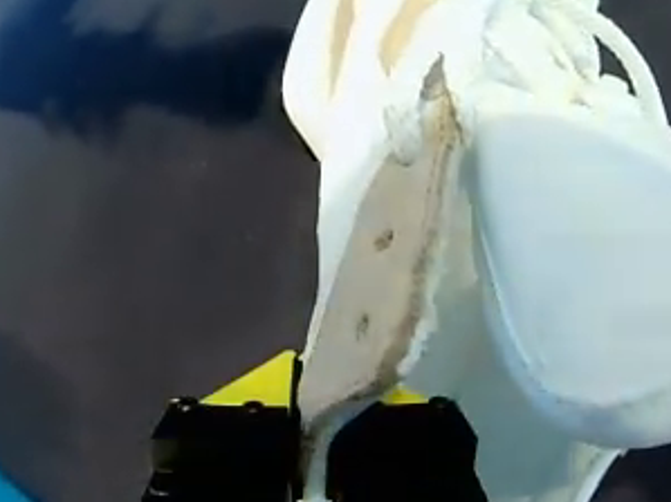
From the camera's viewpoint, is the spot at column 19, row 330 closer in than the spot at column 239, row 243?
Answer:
no
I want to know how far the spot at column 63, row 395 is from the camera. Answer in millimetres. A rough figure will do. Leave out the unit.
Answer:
327
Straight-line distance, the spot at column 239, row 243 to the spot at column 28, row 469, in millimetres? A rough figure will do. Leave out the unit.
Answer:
305
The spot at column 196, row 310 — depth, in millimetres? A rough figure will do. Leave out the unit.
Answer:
300
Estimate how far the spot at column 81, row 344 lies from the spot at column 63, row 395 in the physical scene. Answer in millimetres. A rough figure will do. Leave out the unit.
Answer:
51
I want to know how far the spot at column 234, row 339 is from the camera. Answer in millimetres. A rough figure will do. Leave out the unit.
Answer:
290
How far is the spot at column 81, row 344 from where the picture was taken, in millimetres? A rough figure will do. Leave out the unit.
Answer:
327
